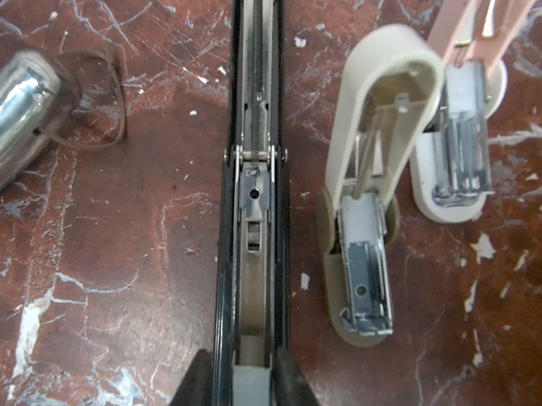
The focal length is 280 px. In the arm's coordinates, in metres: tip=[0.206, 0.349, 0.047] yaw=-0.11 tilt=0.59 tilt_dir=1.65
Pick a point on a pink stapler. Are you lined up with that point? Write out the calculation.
Pink stapler: at (461, 149)
Spot straight below the gripper: (247, 326)
Offset right in the picture ~ 0.091 m
Offset up in the picture ~ 0.074 m
Picture right, in the arm's axes = (cos(yaw), sin(yaw)) = (cos(-0.11), sin(-0.11)) = (0.994, -0.110)
Picture up, in the arm's axes = (-sin(yaw), cos(yaw)) = (0.110, 0.994)
Move = offset right * picture right + offset up * picture up = 0.091 * (0.994, -0.110) + 0.074 * (0.110, 0.994) = (0.099, 0.064) m
Goal = tip + move = (0.206, 0.349) + (0.099, 0.064) = (0.305, 0.413) m
Distance to move = sqrt(0.099**2 + 0.064**2) = 0.118 m
Lined up (within 0.02 m)? 0.118 >= 0.02, so no
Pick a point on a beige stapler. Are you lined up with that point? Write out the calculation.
Beige stapler: at (363, 234)
Spot straight below the gripper: (247, 326)
Offset right in the picture ~ 0.049 m
Offset up in the picture ~ 0.041 m
Picture right, in the arm's axes = (cos(yaw), sin(yaw)) = (cos(-0.11), sin(-0.11)) = (0.994, -0.110)
Picture up, in the arm's axes = (-sin(yaw), cos(yaw)) = (0.110, 0.994)
Move = offset right * picture right + offset up * picture up = 0.049 * (0.994, -0.110) + 0.041 * (0.110, 0.994) = (0.053, 0.035) m
Goal = tip + move = (0.206, 0.349) + (0.053, 0.035) = (0.259, 0.384) m
Distance to move = sqrt(0.053**2 + 0.035**2) = 0.064 m
Lined up (within 0.02 m)? 0.064 >= 0.02, so no
